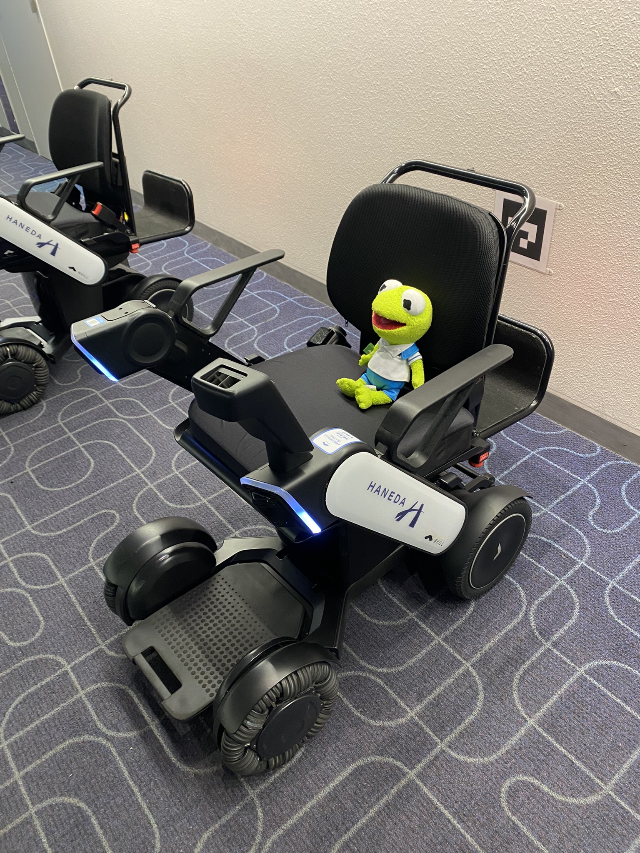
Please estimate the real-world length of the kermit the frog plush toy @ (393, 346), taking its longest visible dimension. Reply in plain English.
A ruler laid along the kermit the frog plush toy @ (393, 346) would read about 22 cm.
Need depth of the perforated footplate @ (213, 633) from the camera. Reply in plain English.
In camera coordinates, the perforated footplate @ (213, 633) has a depth of 136 cm.
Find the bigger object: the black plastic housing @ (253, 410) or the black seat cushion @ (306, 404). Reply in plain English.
Taking the black plastic housing @ (253, 410) and the black seat cushion @ (306, 404) at their real sizes, the bigger is the black seat cushion.
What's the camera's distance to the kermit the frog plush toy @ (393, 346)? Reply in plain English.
The camera sees the kermit the frog plush toy @ (393, 346) at a depth of 140 cm.
